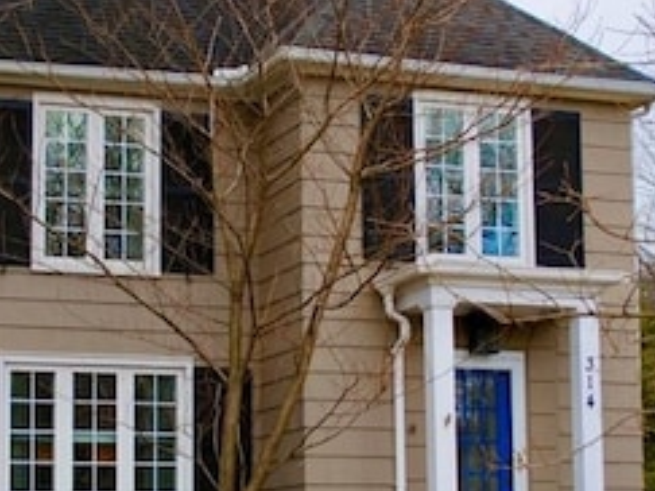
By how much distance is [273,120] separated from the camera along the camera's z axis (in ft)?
53.4

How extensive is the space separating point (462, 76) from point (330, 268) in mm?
3175

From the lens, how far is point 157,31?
1590 centimetres

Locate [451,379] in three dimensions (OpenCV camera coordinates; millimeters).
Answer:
(1107, 1195, 15242)

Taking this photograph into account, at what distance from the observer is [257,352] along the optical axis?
1605 cm

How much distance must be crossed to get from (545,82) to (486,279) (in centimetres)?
225

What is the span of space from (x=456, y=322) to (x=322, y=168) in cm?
202

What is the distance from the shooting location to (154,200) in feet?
53.1

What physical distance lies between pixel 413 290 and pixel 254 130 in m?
2.07

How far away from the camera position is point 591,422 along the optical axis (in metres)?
15.7

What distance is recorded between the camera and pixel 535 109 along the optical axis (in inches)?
644

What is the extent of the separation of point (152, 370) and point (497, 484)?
343cm

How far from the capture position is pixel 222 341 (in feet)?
53.3

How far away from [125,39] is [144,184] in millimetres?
1438

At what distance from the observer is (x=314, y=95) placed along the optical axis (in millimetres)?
15446

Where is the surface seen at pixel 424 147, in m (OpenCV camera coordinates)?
(0.89, -0.91, 15.75)

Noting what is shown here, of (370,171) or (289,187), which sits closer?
(370,171)

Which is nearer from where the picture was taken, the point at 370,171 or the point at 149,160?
the point at 370,171

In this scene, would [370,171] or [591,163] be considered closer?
[370,171]

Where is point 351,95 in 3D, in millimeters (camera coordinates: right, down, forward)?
(202, -1261, 14348)

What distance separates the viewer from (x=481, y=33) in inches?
656
